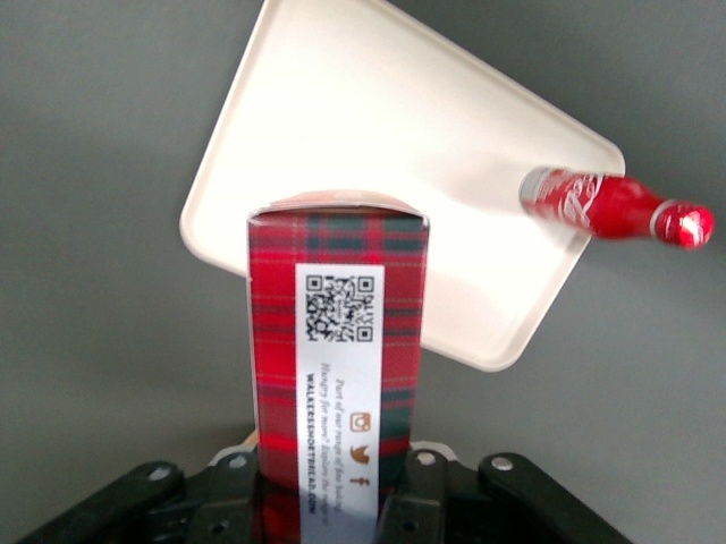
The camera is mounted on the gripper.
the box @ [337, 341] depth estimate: 4.1 inches
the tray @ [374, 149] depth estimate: 15.8 inches
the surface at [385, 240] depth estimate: 3.9 inches
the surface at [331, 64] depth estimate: 14.8 inches
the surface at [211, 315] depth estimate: 16.7 inches
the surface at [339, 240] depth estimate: 3.9 inches
